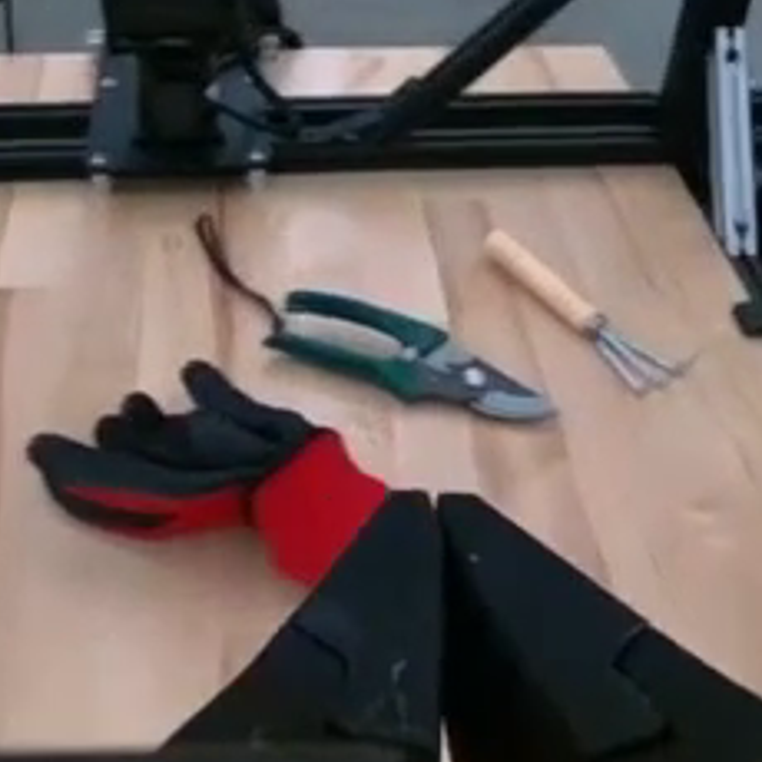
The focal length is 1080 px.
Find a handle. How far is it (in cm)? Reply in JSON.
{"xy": [511, 256], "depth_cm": 68.3}
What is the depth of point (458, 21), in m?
2.924
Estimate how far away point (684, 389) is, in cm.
61.8
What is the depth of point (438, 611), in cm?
8.1
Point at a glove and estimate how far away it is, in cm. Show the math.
Pixel: (233, 465)
Endpoints: (172, 535), (248, 396)
Apparent size = sqrt((248 - 172)^2 + (535 - 396)^2) = 158 px
Physical size ≈ 7.8 cm
Distance from the camera = focal length * physical size / apparent size = 1080 * 7.8 / 158 = 53.3 cm
